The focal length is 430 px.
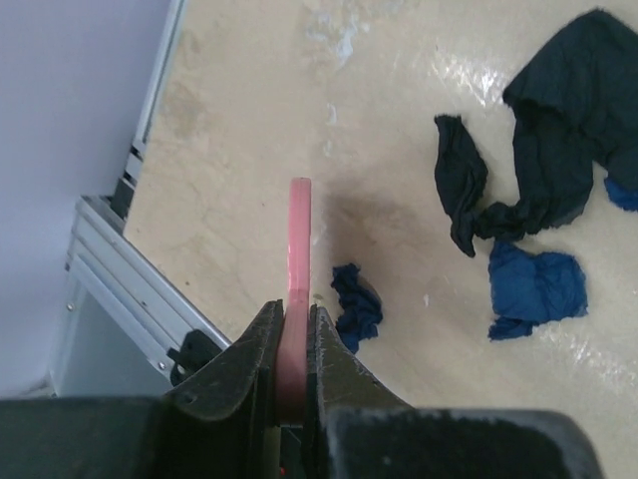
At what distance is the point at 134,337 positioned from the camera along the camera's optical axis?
1.455 feet

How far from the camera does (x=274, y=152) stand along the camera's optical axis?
1.052 feet

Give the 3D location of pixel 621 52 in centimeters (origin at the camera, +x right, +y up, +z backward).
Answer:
(13.6, 8.4, -19.1)

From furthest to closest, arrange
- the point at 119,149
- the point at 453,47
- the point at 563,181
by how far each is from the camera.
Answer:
the point at 119,149 → the point at 453,47 → the point at 563,181

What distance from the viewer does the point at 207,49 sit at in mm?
341

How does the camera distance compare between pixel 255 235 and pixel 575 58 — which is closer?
pixel 575 58

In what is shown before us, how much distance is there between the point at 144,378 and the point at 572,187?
424mm

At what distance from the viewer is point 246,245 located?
1.145ft

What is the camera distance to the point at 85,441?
3.2cm

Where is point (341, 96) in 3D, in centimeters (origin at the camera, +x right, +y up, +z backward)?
(1.5, 9.5, -28.5)

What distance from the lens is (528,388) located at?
0.25 metres

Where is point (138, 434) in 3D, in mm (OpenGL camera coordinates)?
(-14, -15, -32)

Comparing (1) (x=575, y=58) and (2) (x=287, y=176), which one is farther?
(2) (x=287, y=176)

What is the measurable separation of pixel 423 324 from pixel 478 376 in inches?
1.78

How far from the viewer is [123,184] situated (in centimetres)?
45.6

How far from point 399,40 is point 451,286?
0.502ft

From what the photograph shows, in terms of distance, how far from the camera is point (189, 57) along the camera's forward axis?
1.159 feet

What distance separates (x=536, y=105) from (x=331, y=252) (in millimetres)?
156

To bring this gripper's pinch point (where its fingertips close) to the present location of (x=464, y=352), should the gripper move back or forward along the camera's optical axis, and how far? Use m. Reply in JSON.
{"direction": "forward", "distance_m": 0.116}

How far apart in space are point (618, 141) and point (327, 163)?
0.549ft

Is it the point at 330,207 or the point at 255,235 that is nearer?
the point at 330,207

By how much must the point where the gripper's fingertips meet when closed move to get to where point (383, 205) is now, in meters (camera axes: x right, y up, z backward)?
(0.050, 0.048, -0.132)

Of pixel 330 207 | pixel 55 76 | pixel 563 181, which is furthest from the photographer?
pixel 55 76

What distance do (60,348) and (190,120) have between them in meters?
0.36

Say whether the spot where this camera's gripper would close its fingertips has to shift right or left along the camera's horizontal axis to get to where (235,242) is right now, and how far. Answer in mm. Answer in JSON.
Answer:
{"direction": "left", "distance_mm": 61}

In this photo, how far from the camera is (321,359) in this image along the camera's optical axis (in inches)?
3.70

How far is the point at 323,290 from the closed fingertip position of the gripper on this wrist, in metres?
0.17
